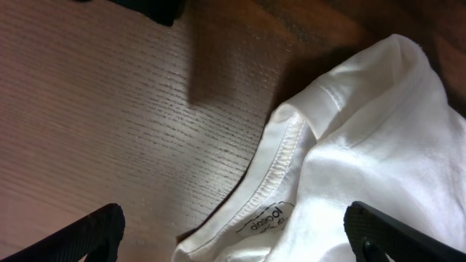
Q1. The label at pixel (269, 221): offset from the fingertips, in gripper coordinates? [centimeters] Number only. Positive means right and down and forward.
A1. [2.6, 6.4, 5.7]

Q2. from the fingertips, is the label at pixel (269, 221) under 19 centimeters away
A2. Yes

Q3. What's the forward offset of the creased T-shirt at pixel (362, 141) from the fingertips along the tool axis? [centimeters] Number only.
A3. 3.1

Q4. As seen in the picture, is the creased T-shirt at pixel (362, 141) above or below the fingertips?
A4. Above

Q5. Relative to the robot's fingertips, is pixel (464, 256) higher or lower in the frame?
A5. Lower

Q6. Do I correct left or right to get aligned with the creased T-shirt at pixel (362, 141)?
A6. right

